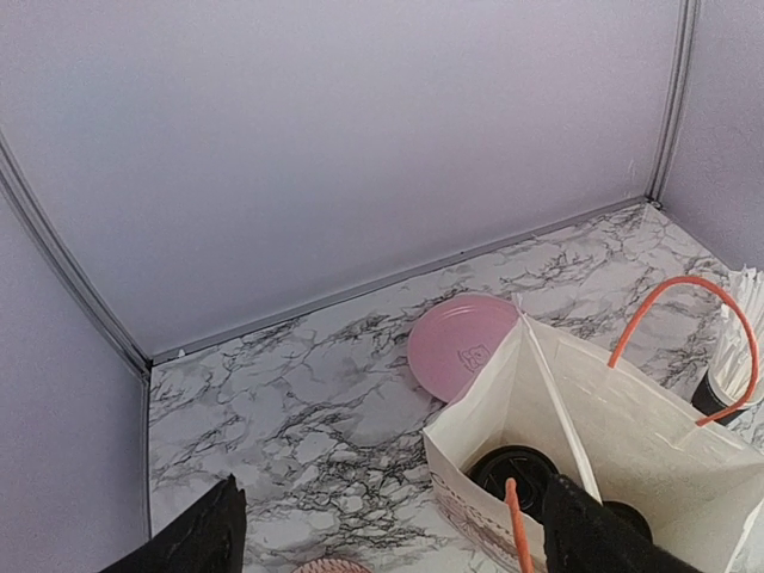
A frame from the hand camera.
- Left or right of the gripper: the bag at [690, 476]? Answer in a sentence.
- For alignment with the bag at [690, 476], the direction of travel is right.
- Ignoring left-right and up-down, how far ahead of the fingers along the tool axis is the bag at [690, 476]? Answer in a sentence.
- Ignoring sideways offset, the bag at [690, 476] is ahead of the fingertips along the gripper's axis by 3.3 inches.
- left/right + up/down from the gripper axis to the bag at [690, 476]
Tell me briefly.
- It's 8.9 inches right and 5.1 inches down.
